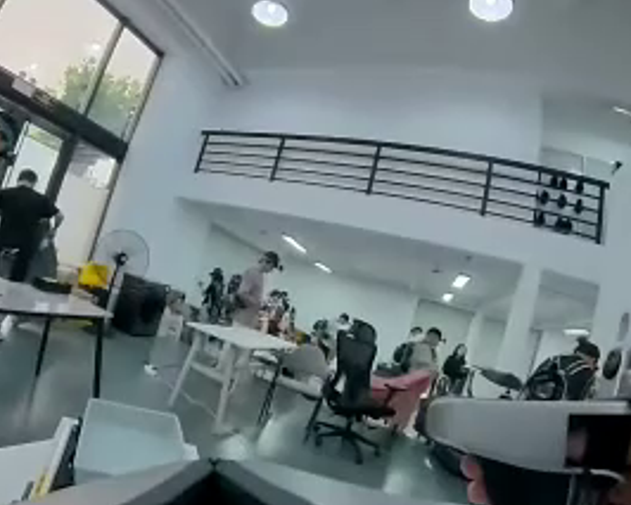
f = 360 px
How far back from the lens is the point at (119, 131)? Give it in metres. Approx. 4.38m.
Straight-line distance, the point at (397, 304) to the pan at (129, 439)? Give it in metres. Approx. 5.01m.
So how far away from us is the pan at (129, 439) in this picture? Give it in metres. Approx. 0.50m.
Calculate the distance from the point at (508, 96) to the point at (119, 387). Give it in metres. Approx. 5.79m.
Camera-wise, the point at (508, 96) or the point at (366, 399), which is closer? The point at (366, 399).
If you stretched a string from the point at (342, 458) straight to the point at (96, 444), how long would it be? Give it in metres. Approx. 2.78m.
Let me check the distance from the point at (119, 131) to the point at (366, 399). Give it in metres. Approx. 4.55m.
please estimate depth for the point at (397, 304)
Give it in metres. Approx. 5.26m.
